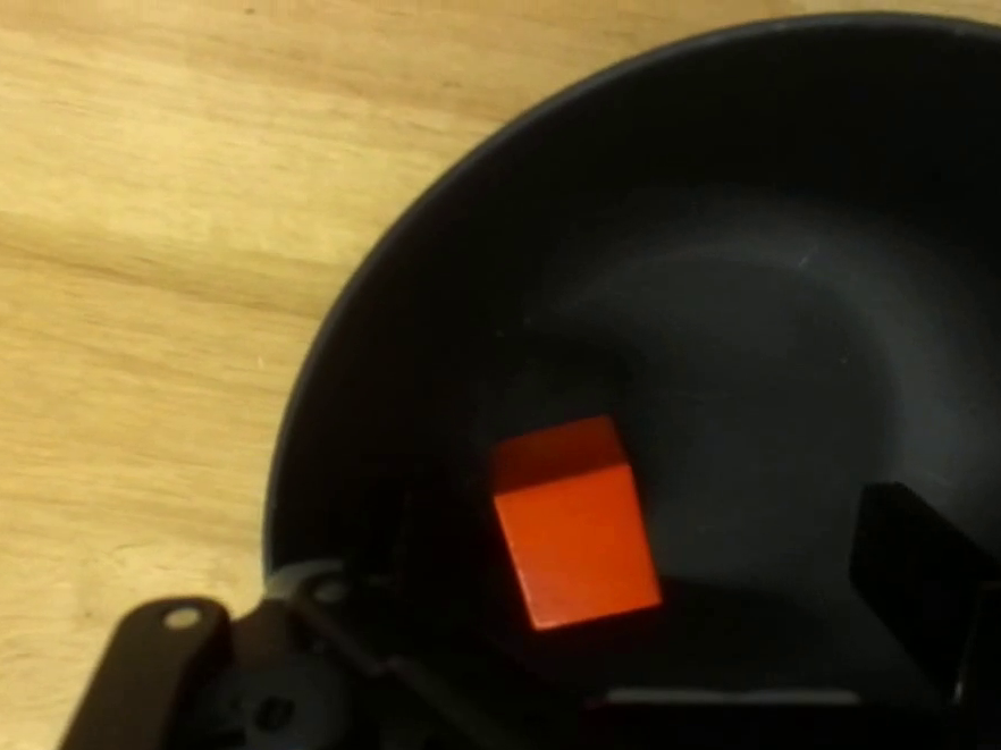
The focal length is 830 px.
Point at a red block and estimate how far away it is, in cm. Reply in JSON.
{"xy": [580, 544], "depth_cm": 16.7}
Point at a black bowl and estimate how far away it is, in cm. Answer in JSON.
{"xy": [730, 339], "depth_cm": 18.6}
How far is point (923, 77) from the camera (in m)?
0.12
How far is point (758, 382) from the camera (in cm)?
19.0
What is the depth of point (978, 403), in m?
0.18
